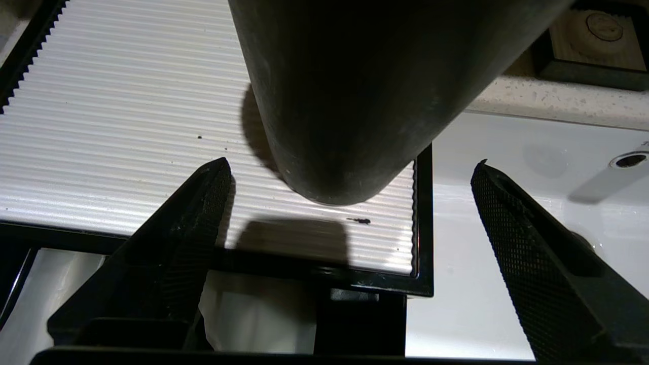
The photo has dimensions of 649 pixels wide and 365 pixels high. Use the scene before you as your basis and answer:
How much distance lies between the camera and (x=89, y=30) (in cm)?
17.5

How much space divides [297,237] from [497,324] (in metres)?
0.297

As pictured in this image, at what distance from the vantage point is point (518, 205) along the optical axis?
4.19 inches

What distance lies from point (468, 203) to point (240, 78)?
0.991 feet

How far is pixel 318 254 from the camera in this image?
0.137 metres

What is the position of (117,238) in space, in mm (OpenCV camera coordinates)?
(-85, 21, 135)

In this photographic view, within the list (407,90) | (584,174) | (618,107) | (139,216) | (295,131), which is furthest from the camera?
(584,174)

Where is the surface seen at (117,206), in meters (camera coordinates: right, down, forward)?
(-0.088, 0.008, 0.139)

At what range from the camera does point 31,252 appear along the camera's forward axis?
0.548 ft

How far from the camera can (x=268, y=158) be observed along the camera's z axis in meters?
0.151

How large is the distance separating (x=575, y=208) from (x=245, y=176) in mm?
406

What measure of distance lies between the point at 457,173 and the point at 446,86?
301 mm

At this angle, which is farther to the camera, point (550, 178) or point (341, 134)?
point (550, 178)

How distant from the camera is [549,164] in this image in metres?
0.330

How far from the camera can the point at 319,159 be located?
9.8 cm

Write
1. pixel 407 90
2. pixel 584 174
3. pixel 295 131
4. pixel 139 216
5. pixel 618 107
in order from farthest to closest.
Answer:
pixel 584 174, pixel 618 107, pixel 139 216, pixel 295 131, pixel 407 90

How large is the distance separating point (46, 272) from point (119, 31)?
13.1 cm

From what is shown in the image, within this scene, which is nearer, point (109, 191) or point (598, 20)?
point (109, 191)

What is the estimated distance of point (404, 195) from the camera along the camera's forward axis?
15.0 cm

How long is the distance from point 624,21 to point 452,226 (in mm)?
248

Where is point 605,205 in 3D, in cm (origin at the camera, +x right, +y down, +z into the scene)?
(32.7, 2.0, 37.8)

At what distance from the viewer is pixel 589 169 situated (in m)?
0.334
